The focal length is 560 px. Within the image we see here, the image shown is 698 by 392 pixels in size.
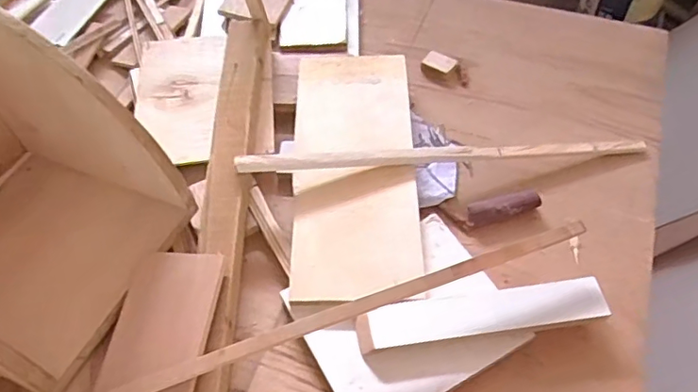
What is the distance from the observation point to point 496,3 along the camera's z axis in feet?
3.492

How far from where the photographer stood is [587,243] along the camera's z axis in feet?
2.486

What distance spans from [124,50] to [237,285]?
54.6cm

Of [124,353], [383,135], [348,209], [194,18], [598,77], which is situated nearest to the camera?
[124,353]

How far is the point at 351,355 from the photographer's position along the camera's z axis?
65.1cm

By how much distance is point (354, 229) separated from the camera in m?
0.736

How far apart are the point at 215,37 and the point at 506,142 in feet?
1.702

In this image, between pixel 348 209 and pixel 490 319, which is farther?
pixel 348 209

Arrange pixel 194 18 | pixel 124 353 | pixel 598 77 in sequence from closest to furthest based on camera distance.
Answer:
1. pixel 124 353
2. pixel 598 77
3. pixel 194 18

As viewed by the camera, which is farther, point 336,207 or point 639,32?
point 639,32

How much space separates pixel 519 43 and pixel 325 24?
0.345 metres

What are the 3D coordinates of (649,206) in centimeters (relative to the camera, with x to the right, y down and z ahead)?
(41.9, 1.5, 77.9)

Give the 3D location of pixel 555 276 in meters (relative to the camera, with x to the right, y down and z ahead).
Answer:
(0.271, 0.106, 0.733)

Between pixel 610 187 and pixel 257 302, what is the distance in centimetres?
51.4

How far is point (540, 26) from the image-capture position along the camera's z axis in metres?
1.009

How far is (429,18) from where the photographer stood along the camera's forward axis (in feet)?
3.444

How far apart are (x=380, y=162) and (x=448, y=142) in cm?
14.1

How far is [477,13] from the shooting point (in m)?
1.050

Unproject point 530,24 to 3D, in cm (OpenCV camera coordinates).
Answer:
(33.1, -31.2, 101.8)

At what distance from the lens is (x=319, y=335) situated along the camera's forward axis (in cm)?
66.7

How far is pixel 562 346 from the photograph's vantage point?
659 millimetres

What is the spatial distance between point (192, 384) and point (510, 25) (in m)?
0.811

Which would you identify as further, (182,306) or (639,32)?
(639,32)
